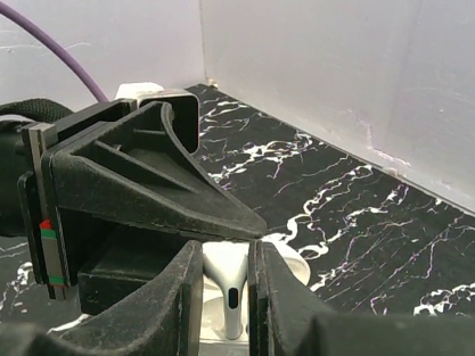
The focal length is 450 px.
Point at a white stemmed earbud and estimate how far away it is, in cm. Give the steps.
Pixel: (224, 257)
Edges: (225, 241), (225, 332)
Apparent span = 332 − 241 = 91 px
True span ≈ 3.2 cm
Depth = focal length × true span / apparent span = 450 × 3.2 / 91 = 15.8 cm
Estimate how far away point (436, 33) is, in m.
0.52
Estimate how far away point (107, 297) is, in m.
0.19
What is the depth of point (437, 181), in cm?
58.0
